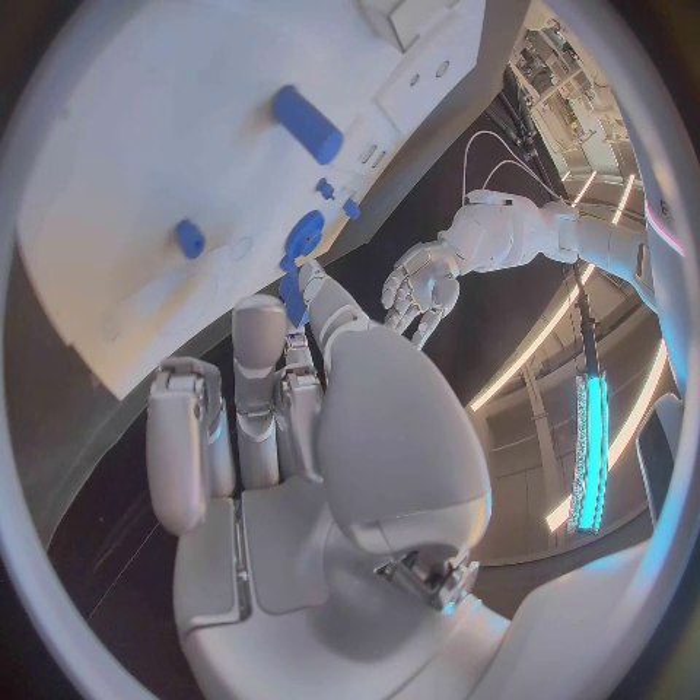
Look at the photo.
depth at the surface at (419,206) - 0.608m.
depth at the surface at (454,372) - 1.110m.
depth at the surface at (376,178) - 0.288m.
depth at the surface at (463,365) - 1.088m.
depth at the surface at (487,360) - 1.061m.
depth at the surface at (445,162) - 0.514m.
